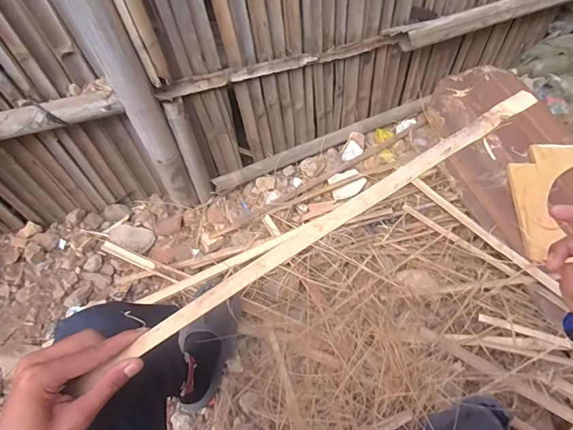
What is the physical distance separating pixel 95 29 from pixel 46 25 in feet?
0.385

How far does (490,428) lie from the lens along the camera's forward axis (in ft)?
2.516

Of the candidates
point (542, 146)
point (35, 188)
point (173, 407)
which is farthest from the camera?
point (542, 146)

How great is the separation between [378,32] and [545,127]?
60.5 cm

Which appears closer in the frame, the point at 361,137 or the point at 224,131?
the point at 224,131

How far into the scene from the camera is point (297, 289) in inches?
39.47

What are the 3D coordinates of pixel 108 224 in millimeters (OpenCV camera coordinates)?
(-501, 26, 1086)

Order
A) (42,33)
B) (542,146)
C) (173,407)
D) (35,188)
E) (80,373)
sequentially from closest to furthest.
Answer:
(80,373) < (42,33) < (173,407) < (35,188) < (542,146)

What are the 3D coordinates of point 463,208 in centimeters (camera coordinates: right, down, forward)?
(49.4, -1.8, 107.8)

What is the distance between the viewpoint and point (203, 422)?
2.832 ft

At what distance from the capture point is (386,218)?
3.521ft

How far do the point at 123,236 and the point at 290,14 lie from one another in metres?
0.727

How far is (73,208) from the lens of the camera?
3.531 feet

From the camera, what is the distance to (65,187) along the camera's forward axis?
3.368ft

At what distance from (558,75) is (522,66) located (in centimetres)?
12.1

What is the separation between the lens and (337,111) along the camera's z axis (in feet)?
3.899

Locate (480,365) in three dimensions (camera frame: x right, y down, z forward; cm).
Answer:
(41.9, 32.4, 83.2)

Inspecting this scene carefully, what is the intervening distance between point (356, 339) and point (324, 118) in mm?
652

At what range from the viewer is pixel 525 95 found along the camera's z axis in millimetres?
348

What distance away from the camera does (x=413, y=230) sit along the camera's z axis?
1053mm

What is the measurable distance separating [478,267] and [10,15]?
116.5cm

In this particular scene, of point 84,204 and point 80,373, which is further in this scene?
point 84,204

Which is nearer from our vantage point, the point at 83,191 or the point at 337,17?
the point at 337,17
